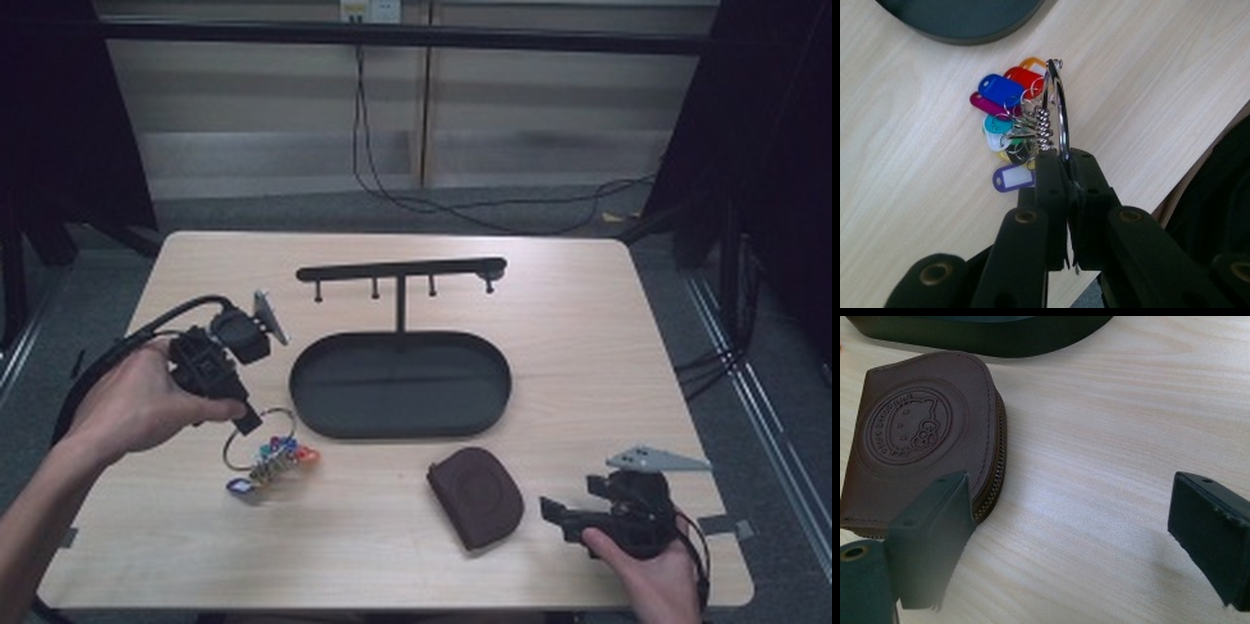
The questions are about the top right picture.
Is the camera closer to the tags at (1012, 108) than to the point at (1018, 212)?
no
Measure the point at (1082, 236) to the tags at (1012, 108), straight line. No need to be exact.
153 mm
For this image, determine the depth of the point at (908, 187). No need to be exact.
235 mm
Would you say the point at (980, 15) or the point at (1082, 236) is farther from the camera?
the point at (980, 15)
